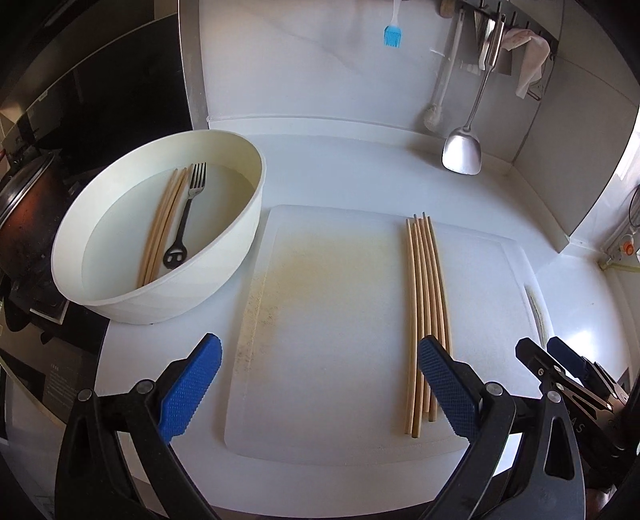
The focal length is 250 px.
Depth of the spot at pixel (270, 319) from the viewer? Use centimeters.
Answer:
21.3
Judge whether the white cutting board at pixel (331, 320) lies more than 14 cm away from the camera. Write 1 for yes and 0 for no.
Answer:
1
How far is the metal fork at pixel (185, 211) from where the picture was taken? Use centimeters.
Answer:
26.1
